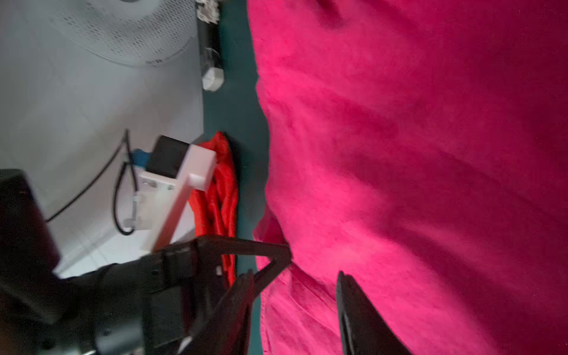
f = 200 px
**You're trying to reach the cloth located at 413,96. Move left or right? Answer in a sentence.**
That's right.

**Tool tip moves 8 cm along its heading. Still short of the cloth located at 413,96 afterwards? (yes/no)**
no

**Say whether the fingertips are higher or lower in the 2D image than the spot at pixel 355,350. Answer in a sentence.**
In the 2D image, the fingertips appear higher than the spot at pixel 355,350.

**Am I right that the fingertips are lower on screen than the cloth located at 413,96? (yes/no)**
Yes.

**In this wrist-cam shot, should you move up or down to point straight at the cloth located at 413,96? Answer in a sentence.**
Shift up, then it points at the cloth located at 413,96.

